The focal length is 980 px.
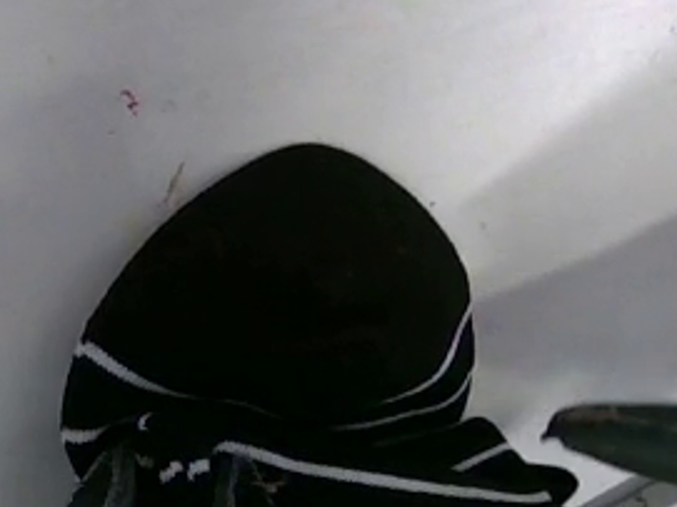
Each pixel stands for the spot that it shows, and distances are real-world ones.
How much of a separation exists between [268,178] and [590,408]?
0.190ft

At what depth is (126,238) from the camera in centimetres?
14.0

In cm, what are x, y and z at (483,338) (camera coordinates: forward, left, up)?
(19.0, -2.7, -1.6)

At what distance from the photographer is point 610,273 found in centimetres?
20.2

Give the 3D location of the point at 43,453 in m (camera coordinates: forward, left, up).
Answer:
(0.145, 0.046, -0.031)

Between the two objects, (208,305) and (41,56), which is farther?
(208,305)

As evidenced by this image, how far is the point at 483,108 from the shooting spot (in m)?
0.168

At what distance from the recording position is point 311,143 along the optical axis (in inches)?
5.99

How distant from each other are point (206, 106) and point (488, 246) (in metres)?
0.064

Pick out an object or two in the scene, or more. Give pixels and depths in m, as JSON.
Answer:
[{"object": "black sock", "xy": [291, 315], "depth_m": 0.155}]

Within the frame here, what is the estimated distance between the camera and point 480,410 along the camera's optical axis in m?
0.197

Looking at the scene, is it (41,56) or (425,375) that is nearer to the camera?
(41,56)

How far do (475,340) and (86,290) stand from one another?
8.0 centimetres

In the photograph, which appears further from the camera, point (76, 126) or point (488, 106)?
point (488, 106)

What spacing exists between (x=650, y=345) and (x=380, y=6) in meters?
0.108

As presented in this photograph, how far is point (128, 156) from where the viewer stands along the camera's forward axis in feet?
0.447

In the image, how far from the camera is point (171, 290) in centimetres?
14.4

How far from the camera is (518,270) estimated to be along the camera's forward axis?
18.8 centimetres
